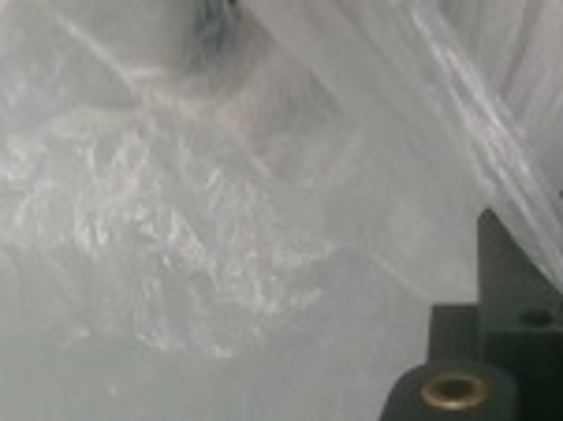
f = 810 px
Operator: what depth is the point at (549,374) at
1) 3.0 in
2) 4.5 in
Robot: 1)
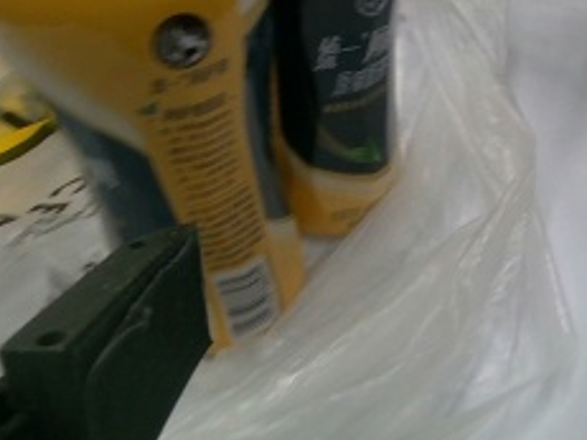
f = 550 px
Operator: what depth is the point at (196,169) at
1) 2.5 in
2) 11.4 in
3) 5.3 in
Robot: 3)
